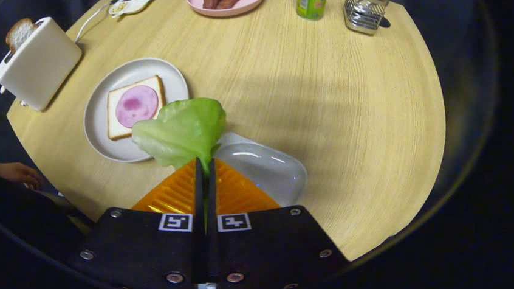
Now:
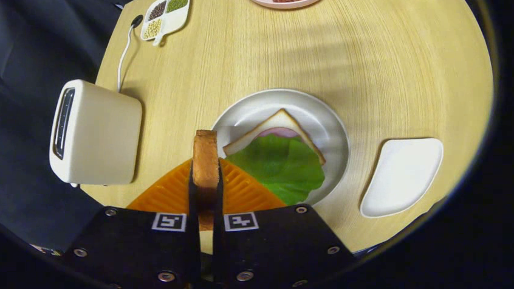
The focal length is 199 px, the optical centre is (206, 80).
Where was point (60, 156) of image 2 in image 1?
[10, 63]
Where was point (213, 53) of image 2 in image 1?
[143, 33]
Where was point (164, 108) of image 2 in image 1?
[93, 62]
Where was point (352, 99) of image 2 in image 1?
[215, 88]
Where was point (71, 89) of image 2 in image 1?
[41, 21]
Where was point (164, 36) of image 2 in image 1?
[123, 14]
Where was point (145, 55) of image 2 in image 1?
[104, 24]
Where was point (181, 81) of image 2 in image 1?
[114, 46]
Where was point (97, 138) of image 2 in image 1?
[38, 60]
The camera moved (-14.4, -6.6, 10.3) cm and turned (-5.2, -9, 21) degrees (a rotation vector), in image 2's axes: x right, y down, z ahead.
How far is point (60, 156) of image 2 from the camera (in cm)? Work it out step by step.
Match in image 1: (10, 63)
Lens distortion: too large to triangulate
Estimated depth ≈ 25.0 cm
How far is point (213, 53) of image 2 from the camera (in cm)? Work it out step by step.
Match in image 1: (143, 33)
Lens distortion: too large to triangulate
Estimated depth ≈ 38.2 cm
